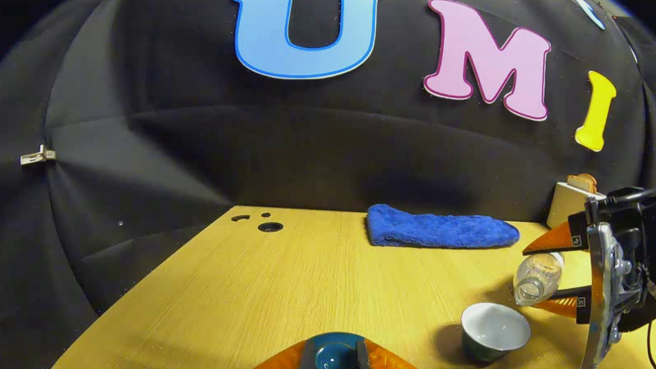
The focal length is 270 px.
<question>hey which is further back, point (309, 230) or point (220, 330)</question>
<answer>Point (309, 230), by depth.</answer>
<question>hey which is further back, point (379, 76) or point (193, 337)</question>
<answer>Point (379, 76), by depth.</answer>
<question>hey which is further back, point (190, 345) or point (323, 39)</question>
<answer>Point (323, 39), by depth.</answer>
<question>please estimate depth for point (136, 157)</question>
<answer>It's about 50.6 centimetres away.</answer>
